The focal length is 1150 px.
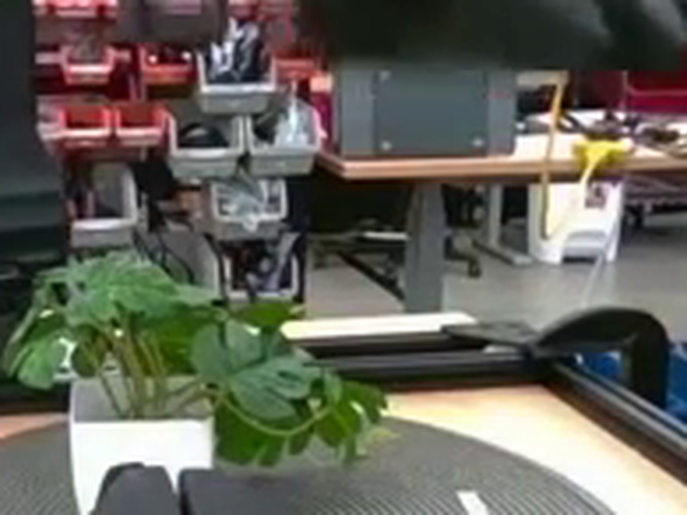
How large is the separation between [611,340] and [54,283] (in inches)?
17.69

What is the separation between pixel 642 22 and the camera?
0.29 metres

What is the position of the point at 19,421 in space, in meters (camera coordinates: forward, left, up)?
(0.683, 0.200, -0.101)

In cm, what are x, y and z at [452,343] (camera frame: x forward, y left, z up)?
(84.9, -7.2, -6.2)

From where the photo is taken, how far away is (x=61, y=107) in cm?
233.0

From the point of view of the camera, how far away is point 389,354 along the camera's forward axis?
832 millimetres

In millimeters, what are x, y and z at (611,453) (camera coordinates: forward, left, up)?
(692, -145, -111)

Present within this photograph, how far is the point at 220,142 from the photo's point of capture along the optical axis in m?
2.36

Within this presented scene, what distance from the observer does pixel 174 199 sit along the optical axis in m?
2.46

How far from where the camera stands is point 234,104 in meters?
2.32

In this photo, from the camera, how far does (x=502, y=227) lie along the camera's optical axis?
14.601ft

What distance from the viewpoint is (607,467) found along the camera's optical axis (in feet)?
2.21

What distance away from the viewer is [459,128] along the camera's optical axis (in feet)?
8.10
